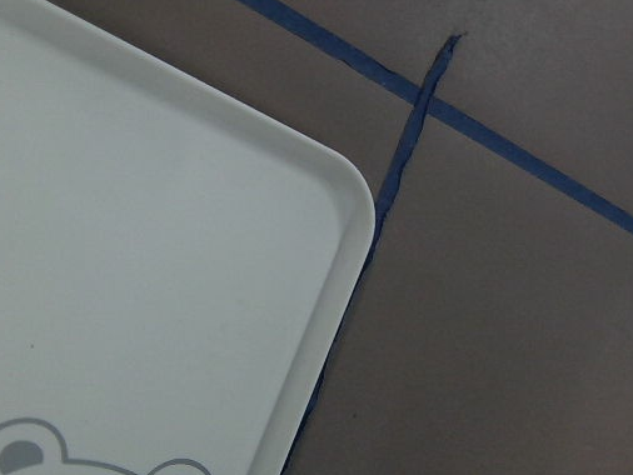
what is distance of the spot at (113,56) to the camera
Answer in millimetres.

241 millimetres

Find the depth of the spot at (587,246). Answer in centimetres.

35 centimetres

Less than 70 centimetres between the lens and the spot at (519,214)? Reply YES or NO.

YES

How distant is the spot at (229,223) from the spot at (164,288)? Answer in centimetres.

4 centimetres

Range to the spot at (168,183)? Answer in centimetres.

25 centimetres

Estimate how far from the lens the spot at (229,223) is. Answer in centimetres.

26 centimetres

